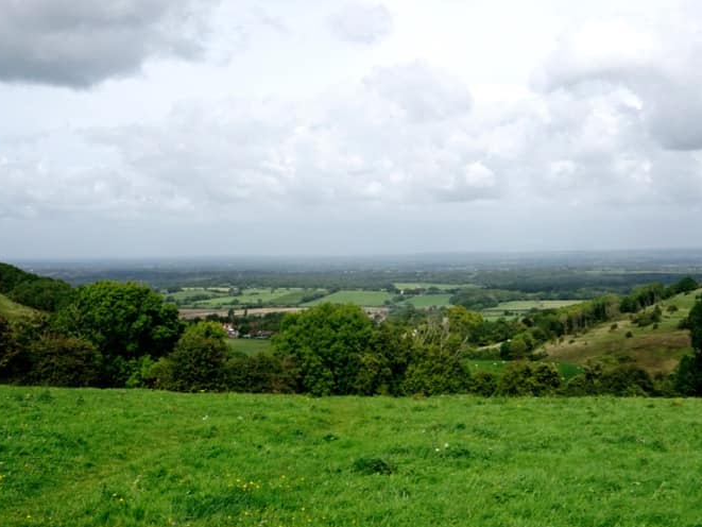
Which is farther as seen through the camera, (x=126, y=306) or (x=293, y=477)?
(x=126, y=306)

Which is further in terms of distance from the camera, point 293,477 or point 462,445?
point 462,445

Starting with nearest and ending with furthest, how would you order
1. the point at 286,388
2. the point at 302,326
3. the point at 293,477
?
the point at 293,477
the point at 286,388
the point at 302,326

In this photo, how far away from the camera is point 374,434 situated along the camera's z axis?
19.6 meters

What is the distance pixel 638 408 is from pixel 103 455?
60.5ft

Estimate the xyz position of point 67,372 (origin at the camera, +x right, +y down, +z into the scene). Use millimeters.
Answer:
(-16753, 6397, 41619)

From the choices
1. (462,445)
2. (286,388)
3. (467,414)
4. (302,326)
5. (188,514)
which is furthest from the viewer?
(302,326)

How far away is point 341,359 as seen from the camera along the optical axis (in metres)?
52.2

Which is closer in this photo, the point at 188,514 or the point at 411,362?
the point at 188,514

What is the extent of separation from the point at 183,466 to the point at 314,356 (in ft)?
122

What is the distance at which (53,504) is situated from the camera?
1280cm

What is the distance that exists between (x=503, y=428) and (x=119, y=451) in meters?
10.7

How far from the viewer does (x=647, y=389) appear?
161 ft

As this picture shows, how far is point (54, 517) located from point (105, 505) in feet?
2.71

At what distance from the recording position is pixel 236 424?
66.4 ft

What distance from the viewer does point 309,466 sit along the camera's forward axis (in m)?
15.4

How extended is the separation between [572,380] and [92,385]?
115 ft

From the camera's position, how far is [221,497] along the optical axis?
42.4 ft

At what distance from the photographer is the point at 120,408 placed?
22.3 metres

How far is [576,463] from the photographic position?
51.5 feet

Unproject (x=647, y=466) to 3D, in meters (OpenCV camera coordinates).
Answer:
(6.79, 4.63, 15.10)

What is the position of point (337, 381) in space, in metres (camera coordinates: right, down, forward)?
(-0.90, 9.01, 52.02)

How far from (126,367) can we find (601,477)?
153 ft
